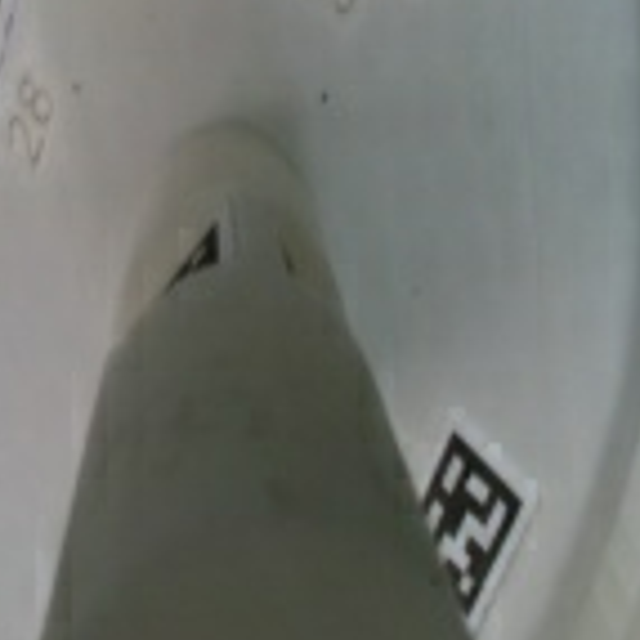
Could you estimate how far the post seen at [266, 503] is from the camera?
5.2 cm

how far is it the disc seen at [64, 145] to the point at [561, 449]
11.2 cm

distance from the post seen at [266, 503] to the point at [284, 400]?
1.2 cm

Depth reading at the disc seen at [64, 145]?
13.3 cm

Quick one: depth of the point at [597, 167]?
15.0 cm

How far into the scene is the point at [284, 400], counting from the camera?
6.3 cm

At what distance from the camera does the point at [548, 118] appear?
14.7 cm

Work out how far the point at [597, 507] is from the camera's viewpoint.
16.5 cm

